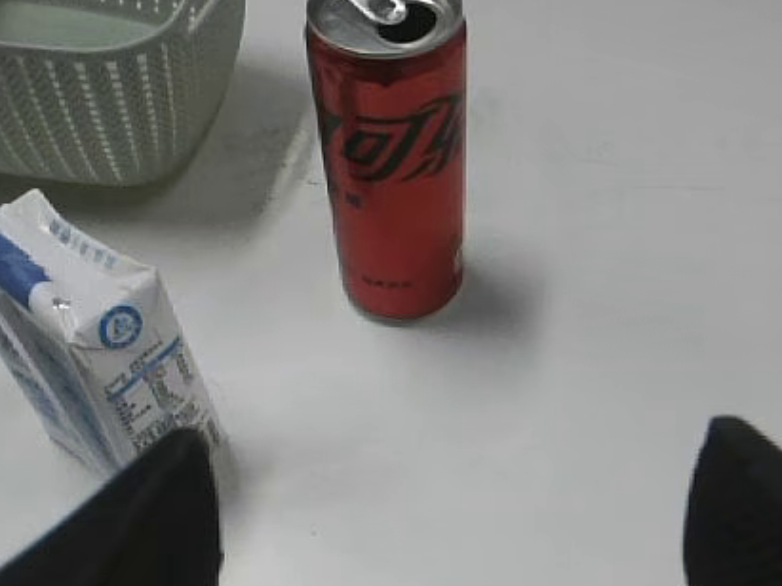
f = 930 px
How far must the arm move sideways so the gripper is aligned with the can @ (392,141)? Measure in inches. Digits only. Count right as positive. -0.7
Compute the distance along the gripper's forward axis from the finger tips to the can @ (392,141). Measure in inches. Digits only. 8.5
